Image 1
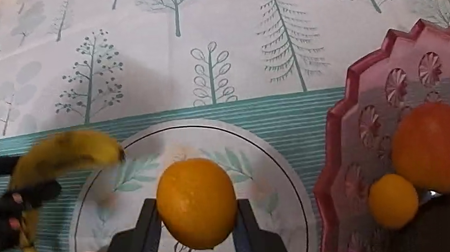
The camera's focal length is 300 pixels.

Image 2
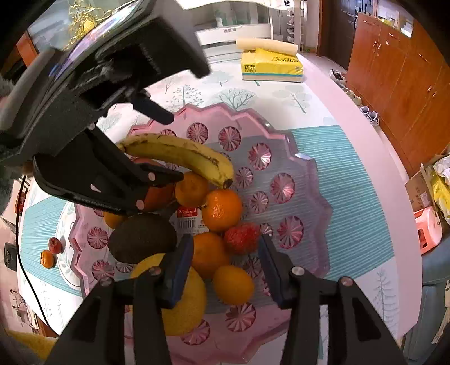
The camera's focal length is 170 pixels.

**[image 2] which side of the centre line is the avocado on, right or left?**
Left.

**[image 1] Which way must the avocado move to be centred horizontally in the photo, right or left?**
Left.

